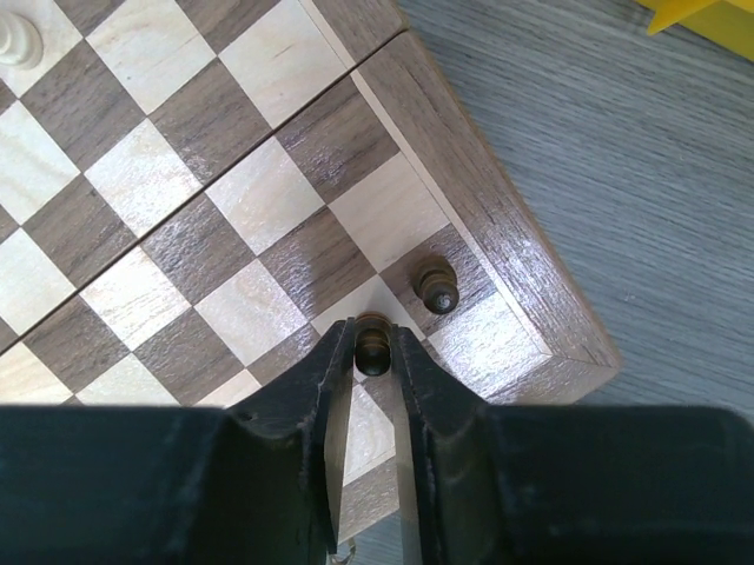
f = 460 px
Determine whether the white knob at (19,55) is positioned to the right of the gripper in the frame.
no
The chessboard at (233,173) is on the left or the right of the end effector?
left
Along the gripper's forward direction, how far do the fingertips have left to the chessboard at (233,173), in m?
0.044 meters
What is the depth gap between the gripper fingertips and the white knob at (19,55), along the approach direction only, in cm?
6.0 centimeters
